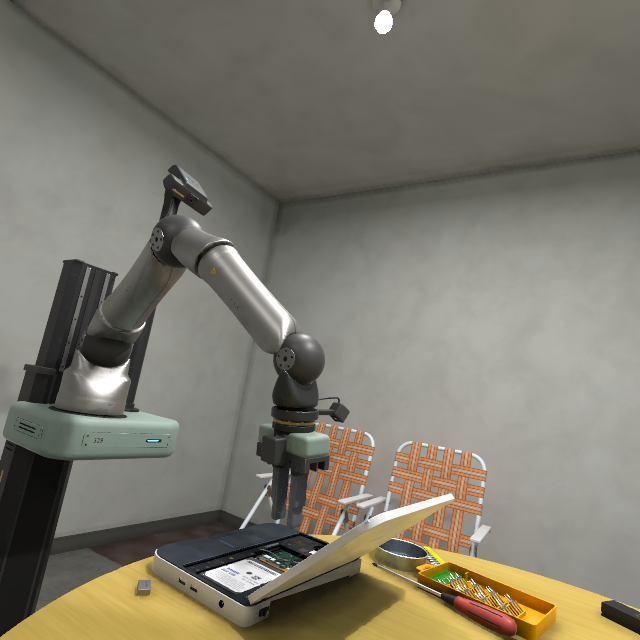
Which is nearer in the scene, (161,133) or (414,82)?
(414,82)

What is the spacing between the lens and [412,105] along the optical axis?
2206mm

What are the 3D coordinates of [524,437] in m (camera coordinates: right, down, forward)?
(1.067, 0.613, 2.226)

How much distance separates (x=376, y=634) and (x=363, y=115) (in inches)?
93.71

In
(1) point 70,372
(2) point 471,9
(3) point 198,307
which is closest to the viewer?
(1) point 70,372

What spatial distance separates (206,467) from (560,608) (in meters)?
2.738

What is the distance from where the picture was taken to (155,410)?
8.806 feet

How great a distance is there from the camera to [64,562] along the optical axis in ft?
7.002

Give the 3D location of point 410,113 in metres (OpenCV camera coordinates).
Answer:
(0.481, -1.097, 2.267)

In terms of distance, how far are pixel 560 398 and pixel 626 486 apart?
0.461 metres

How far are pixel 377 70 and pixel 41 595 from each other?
9.085 ft

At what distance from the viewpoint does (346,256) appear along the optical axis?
10.209 feet

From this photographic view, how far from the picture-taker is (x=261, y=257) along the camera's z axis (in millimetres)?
3454

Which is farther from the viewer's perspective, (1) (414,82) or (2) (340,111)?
(2) (340,111)

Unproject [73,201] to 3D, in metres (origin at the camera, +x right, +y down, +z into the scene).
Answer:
(-1.287, -0.619, 2.228)

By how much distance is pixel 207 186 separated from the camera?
296.5 cm

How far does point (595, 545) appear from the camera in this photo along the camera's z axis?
1.968 metres

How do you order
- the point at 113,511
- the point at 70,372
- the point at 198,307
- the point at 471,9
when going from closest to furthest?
the point at 70,372 < the point at 471,9 < the point at 113,511 < the point at 198,307

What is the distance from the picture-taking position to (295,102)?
233.0 cm

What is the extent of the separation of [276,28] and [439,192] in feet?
4.722

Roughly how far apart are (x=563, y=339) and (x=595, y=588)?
115.5 cm

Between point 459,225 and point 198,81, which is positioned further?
point 459,225

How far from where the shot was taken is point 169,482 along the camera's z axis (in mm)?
2792
